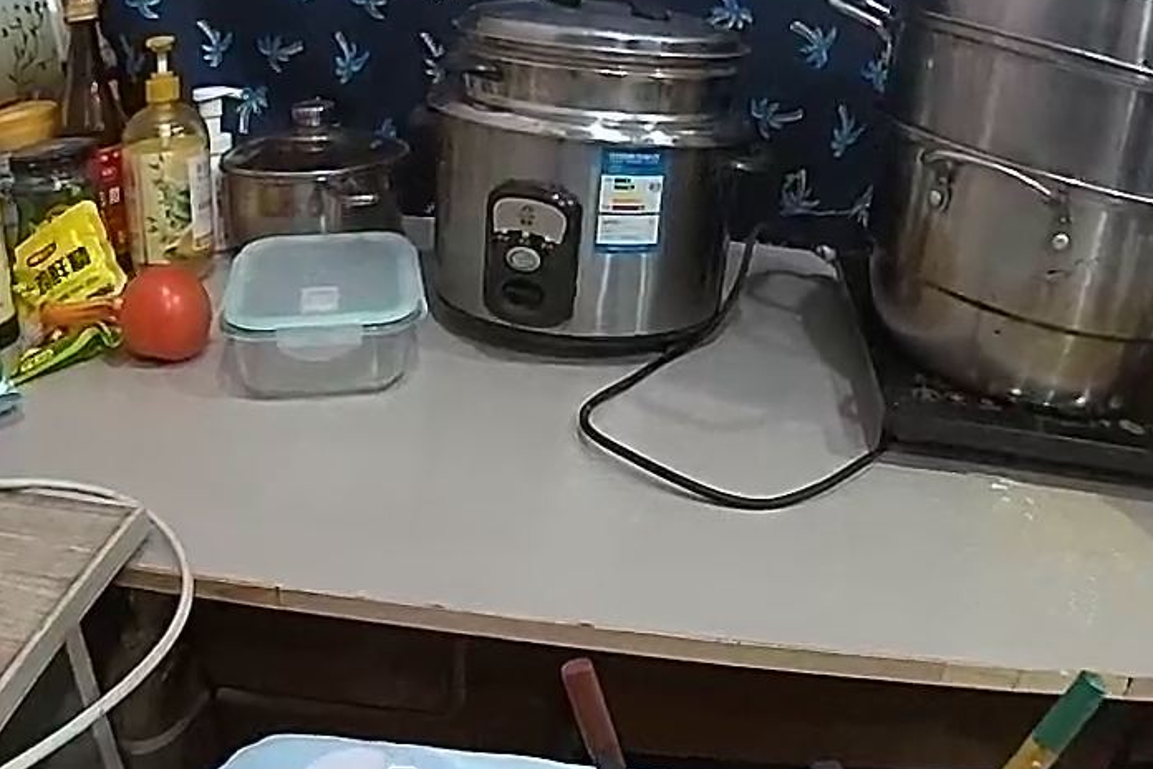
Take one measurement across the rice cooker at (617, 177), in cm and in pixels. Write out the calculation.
Actual span ~ 23.8 cm
Endpoints: (438, 165), (745, 187)
Apparent span = sqrt((745 - 438)**2 + (187 - 165)**2) = 308 px
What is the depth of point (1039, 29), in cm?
55.4
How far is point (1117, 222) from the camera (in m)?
0.588
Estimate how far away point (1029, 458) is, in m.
0.708
